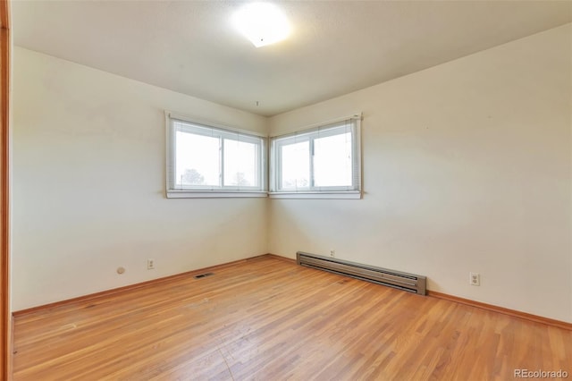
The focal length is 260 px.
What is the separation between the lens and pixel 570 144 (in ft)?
6.98

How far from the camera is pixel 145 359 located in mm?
1724

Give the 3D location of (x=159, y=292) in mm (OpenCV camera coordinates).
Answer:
(-1429, 1146, 2938)

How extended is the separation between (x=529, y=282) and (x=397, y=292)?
114 centimetres

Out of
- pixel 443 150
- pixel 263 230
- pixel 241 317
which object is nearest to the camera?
pixel 241 317

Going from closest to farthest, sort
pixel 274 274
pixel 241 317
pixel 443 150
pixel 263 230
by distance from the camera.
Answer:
pixel 241 317, pixel 443 150, pixel 274 274, pixel 263 230

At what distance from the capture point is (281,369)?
64.2 inches

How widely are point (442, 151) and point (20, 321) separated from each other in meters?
4.29

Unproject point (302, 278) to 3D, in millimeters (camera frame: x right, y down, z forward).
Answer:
(216, 1149, 3393)

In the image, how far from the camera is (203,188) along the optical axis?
373cm

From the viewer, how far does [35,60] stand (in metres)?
2.45

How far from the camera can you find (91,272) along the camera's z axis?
2752mm

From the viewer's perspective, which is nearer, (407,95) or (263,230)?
(407,95)

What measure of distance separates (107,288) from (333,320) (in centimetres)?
244

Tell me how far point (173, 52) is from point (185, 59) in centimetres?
15

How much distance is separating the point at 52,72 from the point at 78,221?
148 cm

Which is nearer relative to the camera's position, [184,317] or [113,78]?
[184,317]

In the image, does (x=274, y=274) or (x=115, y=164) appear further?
(x=274, y=274)

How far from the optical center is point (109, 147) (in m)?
2.89

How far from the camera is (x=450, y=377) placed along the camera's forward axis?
156 cm

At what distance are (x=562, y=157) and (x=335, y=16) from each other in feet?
7.22

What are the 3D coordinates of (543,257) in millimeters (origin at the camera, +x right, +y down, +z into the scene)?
(2216, 572, 2234)

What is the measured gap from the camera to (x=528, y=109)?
230cm
